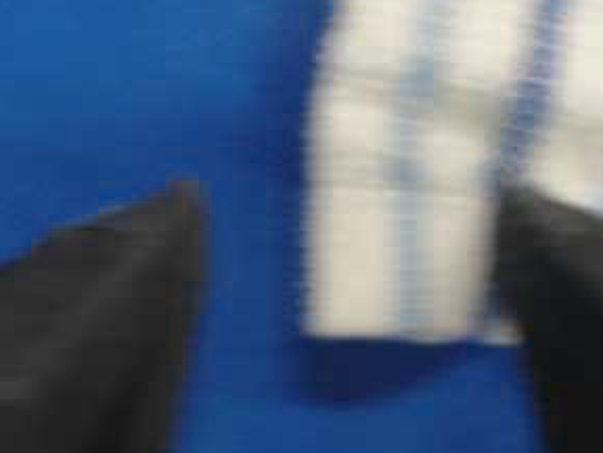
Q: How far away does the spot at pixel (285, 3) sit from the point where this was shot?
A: Looks like 16.3 centimetres.
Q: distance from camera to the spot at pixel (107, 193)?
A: Close to 16.4 centimetres.
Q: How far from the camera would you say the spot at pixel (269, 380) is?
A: Approximately 16.7 centimetres.
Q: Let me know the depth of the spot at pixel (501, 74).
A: About 16.4 centimetres.
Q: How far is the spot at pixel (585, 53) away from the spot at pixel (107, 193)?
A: About 6.1 centimetres, straight-line.
